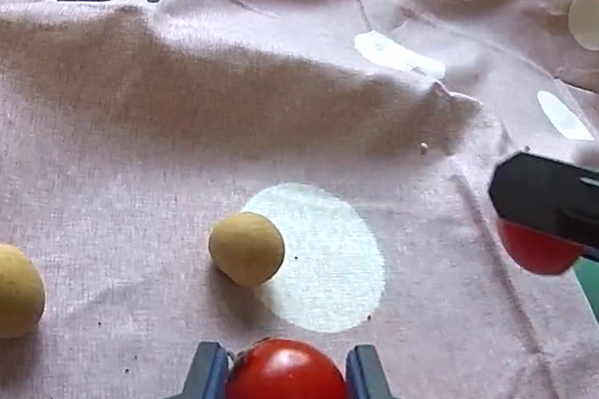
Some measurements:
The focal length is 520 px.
Is the breadth of the tan fruit at [247, 248] smaller than 6 cm?
1) No
2) Yes
Answer: 2
Check which of the tan fruit at [247, 248] and the pink spotted cloth at [322, 2] is farther from the camera.
1) the tan fruit
2) the pink spotted cloth
Answer: 2
Camera-to-red cherry tomato at [284, 392] range?
1) 1.2 cm
2) 5.1 cm
3) 2.5 cm
4) 10.5 cm
Answer: 4
